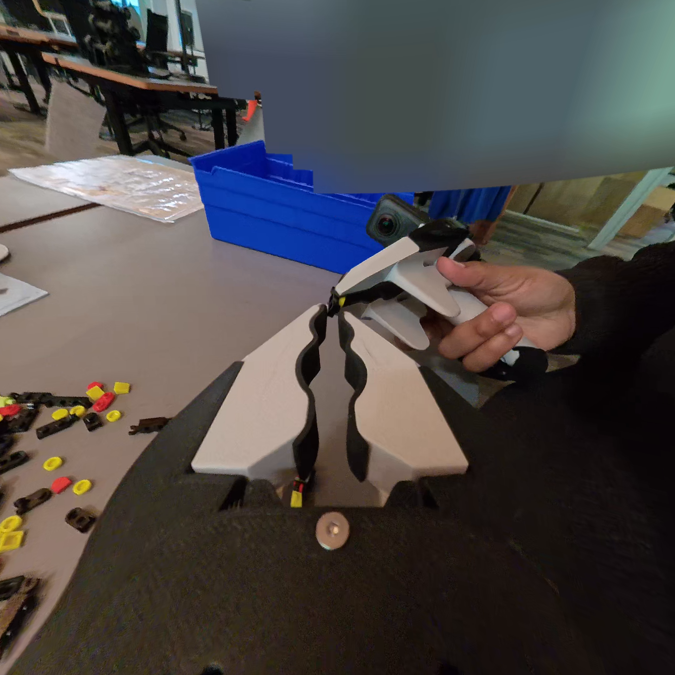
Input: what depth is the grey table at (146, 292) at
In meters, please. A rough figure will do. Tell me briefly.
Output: Roughly 0.31 metres.
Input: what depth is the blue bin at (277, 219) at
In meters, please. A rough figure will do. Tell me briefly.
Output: Roughly 0.37 metres.
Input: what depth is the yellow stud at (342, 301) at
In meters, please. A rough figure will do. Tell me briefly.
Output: Roughly 0.16 metres.
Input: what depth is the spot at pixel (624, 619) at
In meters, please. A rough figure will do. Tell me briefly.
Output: Roughly 0.11 metres.
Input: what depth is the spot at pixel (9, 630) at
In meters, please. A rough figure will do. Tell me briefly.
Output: Roughly 0.12 metres.
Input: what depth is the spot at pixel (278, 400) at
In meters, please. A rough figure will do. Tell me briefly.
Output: Roughly 0.08 metres.
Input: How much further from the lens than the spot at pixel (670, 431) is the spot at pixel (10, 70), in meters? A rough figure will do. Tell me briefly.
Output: Roughly 3.29 metres.
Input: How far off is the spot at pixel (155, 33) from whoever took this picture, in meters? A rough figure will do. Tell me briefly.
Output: Maybe 2.72 metres.
